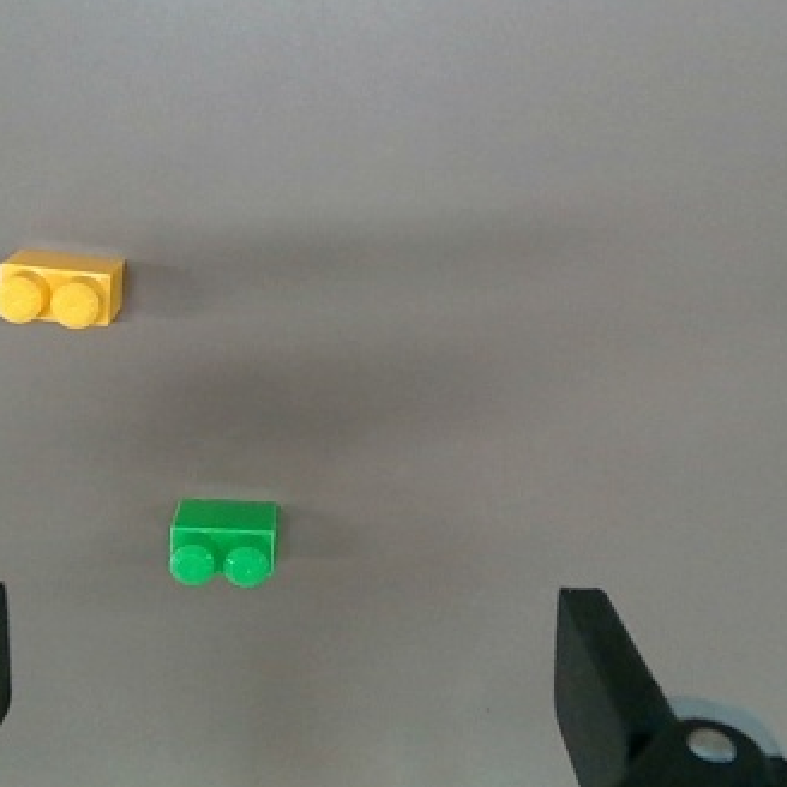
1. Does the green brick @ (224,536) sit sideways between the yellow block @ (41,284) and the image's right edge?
Yes
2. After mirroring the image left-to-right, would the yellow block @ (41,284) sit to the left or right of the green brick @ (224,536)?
Right
